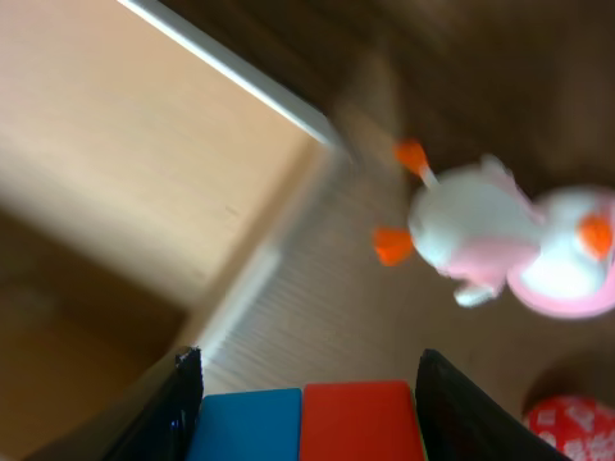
Please estimate how far the surface at (95, 380) lies from the surface at (490, 218). Use mm. -> It's about 254 mm.
Depth to the surface at (113, 350), please. Use mm. -> The camera is 258 mm from the surface at (113, 350).
Next: the surface at (95, 380) or the surface at (219, 177), which is closer to the camera? -> The surface at (219, 177) is in front.
What's the difference between how far the surface at (308, 328) is and how far the surface at (301, 80) is from the camera? Use mm. -> Looks like 51 mm.
